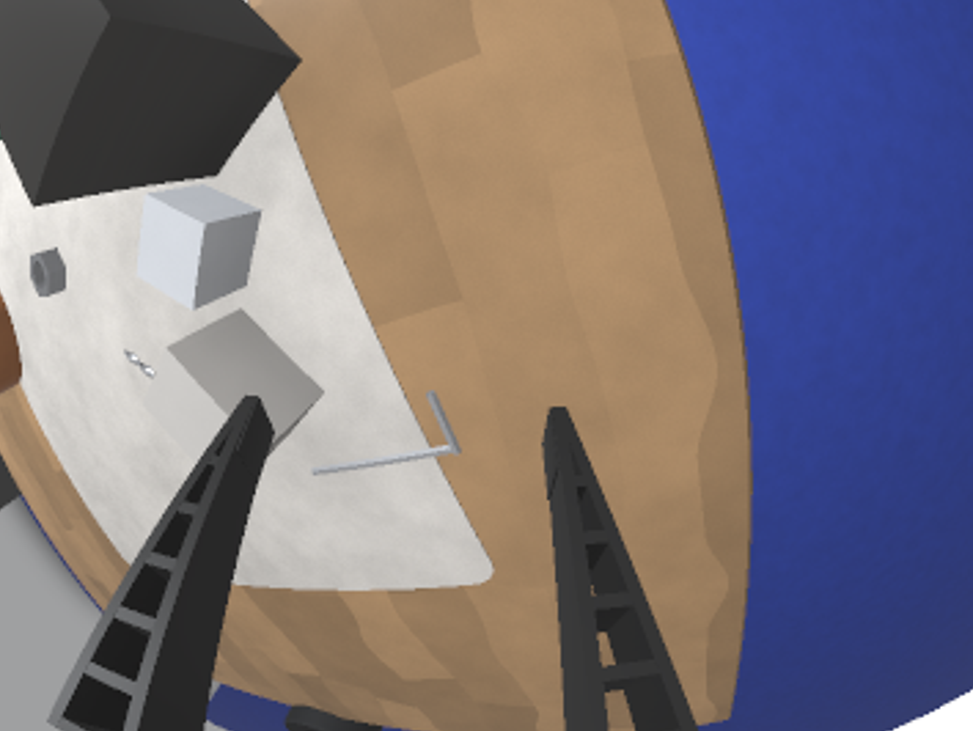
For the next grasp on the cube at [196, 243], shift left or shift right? left
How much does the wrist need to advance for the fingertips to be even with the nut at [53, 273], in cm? 7.8
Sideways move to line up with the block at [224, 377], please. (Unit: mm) left 67
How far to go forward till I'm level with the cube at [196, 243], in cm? 3.6
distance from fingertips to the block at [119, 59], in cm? 12.5
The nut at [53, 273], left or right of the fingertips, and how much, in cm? left 21.9
